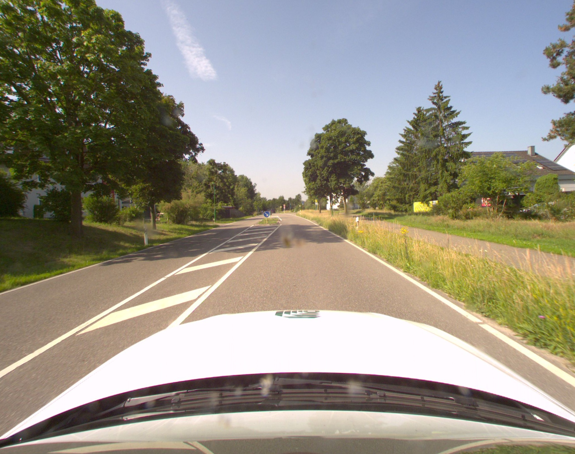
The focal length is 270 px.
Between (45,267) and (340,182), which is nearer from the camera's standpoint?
(45,267)

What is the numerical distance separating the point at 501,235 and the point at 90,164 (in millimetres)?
18930

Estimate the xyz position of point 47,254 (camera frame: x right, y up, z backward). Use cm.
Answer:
(-855, -95, -1004)

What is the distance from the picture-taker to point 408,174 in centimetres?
3577

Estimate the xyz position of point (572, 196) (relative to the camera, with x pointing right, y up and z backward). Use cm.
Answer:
(1775, 187, -1630)

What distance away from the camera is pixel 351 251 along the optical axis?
9889 millimetres

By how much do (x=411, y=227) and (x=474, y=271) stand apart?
14.4 metres

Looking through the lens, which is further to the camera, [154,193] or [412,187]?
[412,187]

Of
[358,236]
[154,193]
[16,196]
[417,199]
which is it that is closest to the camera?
[358,236]

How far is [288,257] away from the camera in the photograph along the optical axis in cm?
881

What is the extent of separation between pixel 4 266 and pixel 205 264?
6.04 metres

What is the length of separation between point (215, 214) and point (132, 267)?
26.3 m

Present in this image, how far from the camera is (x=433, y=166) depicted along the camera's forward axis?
34.1 meters

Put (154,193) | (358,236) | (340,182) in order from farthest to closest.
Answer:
(340,182)
(154,193)
(358,236)

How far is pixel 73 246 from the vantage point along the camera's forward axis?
11.3 meters

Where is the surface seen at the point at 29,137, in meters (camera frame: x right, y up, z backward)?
(-8.15, 2.83, -8.64)

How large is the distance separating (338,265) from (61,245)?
35.7ft

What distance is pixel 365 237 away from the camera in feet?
36.2

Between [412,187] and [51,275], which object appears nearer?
[51,275]

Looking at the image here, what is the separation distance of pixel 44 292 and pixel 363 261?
25.0 ft

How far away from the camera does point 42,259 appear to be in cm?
957

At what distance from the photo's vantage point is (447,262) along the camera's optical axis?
517cm

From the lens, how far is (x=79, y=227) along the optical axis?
12.1 metres
